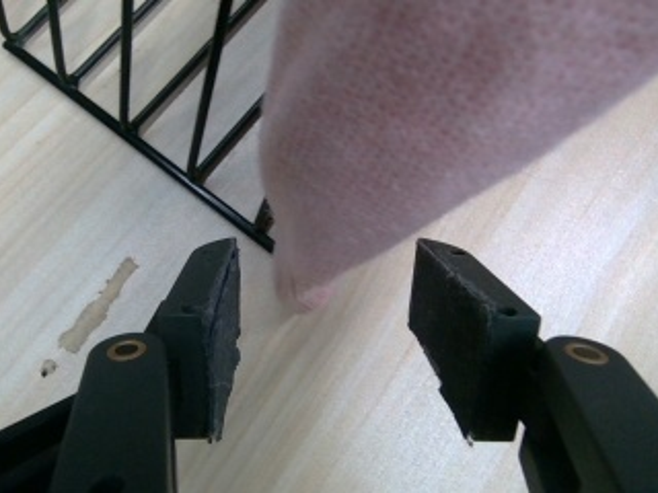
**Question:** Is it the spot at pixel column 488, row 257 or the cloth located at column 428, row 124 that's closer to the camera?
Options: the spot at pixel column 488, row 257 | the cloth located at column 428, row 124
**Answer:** the cloth located at column 428, row 124

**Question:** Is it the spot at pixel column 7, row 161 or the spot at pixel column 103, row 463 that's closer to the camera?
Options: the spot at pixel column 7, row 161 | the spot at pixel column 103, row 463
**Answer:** the spot at pixel column 103, row 463

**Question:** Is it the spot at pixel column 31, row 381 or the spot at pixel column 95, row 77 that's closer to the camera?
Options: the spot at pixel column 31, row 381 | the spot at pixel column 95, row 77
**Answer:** the spot at pixel column 31, row 381

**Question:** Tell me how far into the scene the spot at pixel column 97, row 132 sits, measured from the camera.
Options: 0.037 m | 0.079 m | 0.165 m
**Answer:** 0.165 m

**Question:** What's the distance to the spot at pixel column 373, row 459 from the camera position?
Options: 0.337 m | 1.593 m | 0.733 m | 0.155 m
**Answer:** 0.155 m

